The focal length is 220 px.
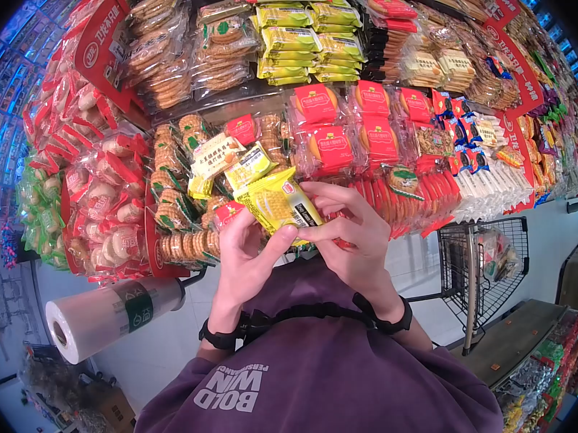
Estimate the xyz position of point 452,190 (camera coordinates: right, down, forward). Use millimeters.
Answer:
(303, -50, 330)

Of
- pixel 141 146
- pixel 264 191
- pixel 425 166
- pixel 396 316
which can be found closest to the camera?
pixel 264 191

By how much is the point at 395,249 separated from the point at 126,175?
139.6 cm

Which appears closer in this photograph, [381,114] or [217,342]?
[217,342]

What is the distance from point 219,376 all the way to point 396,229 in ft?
1.16

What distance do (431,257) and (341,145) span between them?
133.1 centimetres

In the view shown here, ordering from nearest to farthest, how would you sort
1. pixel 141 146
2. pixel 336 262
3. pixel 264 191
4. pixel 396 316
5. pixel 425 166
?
pixel 264 191
pixel 336 262
pixel 396 316
pixel 141 146
pixel 425 166

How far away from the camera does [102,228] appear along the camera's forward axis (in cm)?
28.8

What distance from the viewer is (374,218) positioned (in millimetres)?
203

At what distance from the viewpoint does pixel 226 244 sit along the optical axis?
21.5cm

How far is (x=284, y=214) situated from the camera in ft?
0.66

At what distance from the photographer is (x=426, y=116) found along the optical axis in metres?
0.32

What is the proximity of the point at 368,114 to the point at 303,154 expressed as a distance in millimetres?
131

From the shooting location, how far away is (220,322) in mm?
252

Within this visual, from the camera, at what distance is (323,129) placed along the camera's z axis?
13.14 inches

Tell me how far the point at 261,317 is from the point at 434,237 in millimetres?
1381

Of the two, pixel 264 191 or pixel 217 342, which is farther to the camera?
pixel 217 342

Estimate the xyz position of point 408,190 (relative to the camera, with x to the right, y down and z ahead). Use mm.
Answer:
(183, -41, 306)

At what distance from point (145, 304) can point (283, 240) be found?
27.8 cm

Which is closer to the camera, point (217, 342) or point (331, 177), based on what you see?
point (217, 342)

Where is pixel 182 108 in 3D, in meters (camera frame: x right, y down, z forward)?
(-0.199, -0.204, 0.349)

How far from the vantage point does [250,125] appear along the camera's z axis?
0.36 meters

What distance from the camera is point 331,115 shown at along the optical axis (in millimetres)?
323
